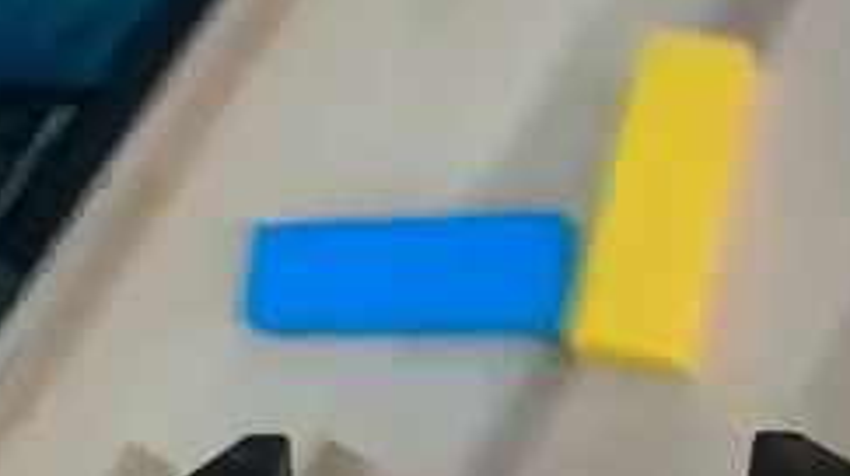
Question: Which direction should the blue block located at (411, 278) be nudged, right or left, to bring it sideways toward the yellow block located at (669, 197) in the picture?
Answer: Right.

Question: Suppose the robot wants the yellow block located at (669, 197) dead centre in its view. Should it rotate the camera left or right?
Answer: Right.

